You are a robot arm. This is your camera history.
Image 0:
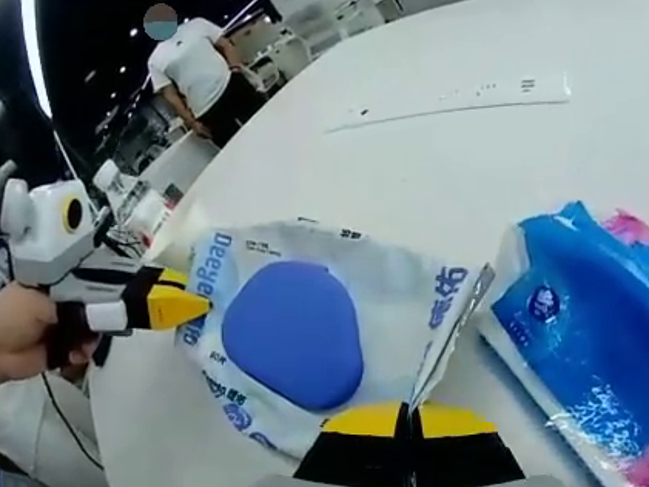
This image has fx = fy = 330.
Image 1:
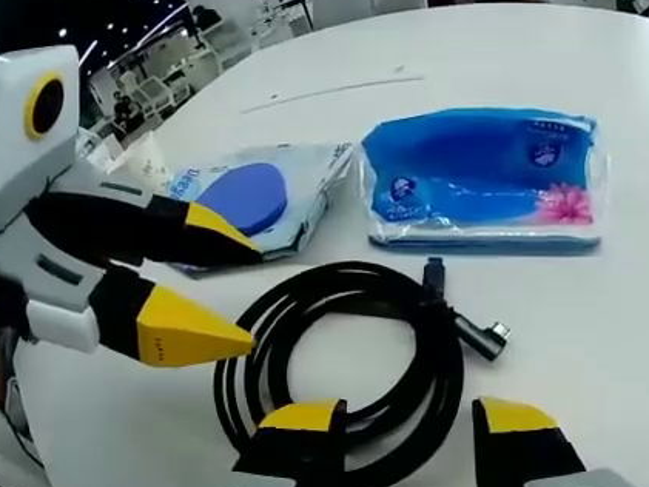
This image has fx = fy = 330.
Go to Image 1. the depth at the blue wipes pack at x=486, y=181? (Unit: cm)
16.5 centimetres

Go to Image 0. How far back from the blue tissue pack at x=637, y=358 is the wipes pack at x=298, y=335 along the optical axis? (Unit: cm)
11.2 centimetres

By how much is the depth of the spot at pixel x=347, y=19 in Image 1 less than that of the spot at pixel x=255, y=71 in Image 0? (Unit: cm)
276.0 centimetres

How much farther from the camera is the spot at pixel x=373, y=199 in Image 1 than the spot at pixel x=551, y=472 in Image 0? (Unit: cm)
10.9 centimetres

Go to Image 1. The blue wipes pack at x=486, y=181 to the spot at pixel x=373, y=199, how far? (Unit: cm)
6.7 centimetres

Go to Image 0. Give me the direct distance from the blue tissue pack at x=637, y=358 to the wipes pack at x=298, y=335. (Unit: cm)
16.7 centimetres

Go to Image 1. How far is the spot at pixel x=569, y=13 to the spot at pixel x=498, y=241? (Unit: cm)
75.0 centimetres

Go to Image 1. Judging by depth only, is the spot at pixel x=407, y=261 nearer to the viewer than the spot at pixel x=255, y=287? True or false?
true

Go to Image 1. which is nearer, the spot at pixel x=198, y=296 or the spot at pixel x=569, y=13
the spot at pixel x=198, y=296

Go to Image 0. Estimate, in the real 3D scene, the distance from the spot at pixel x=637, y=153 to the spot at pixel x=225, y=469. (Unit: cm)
36.1 centimetres

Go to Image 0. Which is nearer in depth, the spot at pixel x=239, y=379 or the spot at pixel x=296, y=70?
the spot at pixel x=239, y=379

